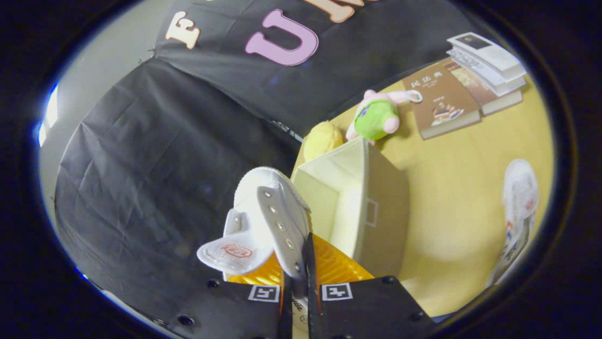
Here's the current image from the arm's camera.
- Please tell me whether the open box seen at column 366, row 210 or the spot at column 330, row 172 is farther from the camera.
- the spot at column 330, row 172
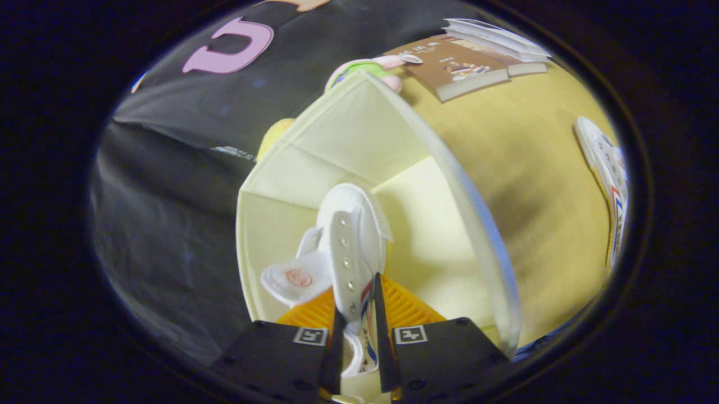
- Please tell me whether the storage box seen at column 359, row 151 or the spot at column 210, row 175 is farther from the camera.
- the spot at column 210, row 175
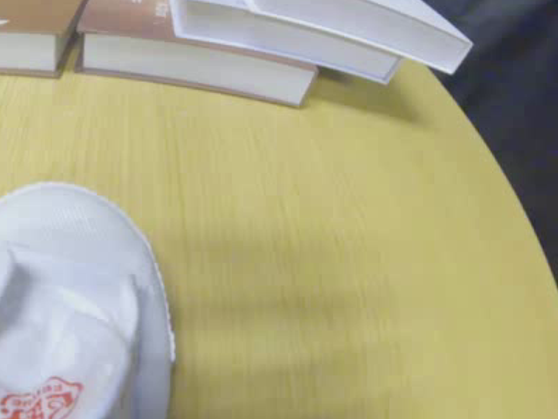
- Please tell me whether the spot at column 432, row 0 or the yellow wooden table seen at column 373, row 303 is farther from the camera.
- the spot at column 432, row 0
